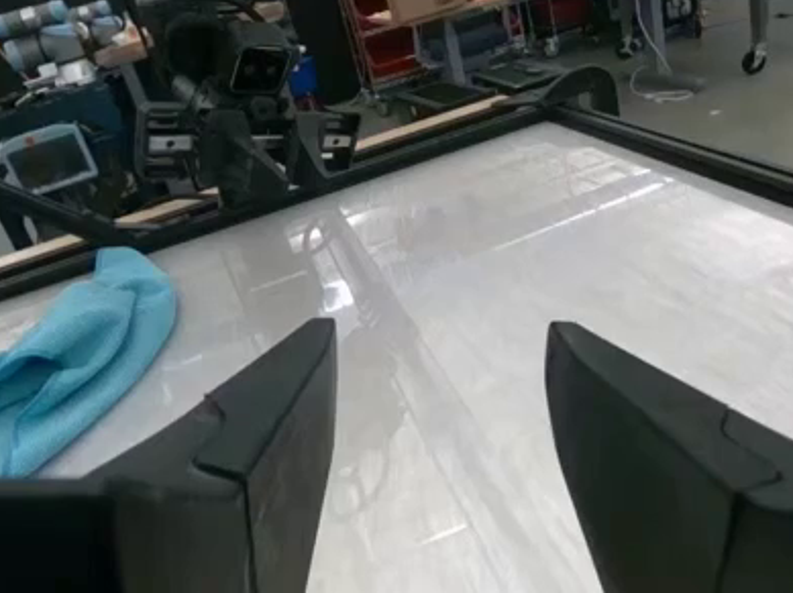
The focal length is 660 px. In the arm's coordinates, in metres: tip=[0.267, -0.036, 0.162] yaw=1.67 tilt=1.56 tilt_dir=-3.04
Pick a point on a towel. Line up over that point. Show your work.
Towel: at (35, 361)
Where the gripper would land: below the image
Gap right in the image ≈ -0.308 m
Gap up in the image ≈ 0.304 m
Image right, in the arm's axes = (cos(yaw), sin(yaw)) = (cos(1.67), sin(1.67)) = (-0.099, 0.995)
Image up, in the arm's axes = (-sin(yaw), cos(yaw)) = (-0.995, -0.099)
Move = gap right × image right + gap up × image up = -0.308 × (-0.099, 0.995) + 0.304 × (-0.995, -0.099) = (-0.272, -0.337) m
Target = tip + move = (0.267, -0.036) + (-0.272, -0.337) = (-0.005, -0.373) m
Distance to move = √((-0.272)² + (-0.337)²) = 0.433 m
Lined up already (within 0.02 m)? 0.433 ≥ 0.02, so no
